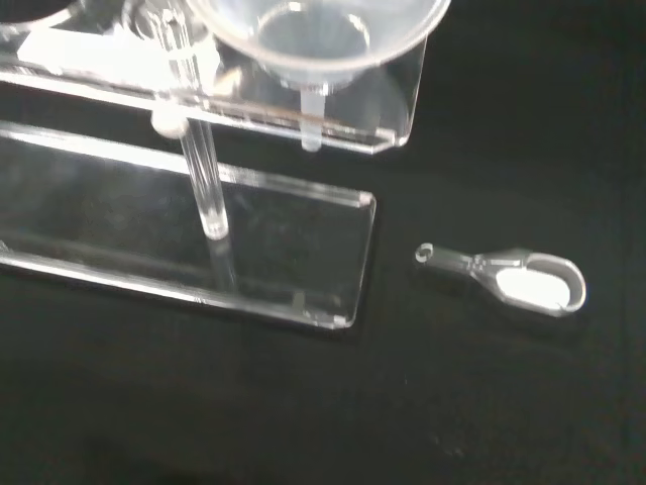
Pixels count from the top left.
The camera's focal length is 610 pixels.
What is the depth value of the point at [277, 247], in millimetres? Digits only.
398
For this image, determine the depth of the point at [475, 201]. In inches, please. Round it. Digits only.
17
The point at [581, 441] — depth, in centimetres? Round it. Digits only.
36
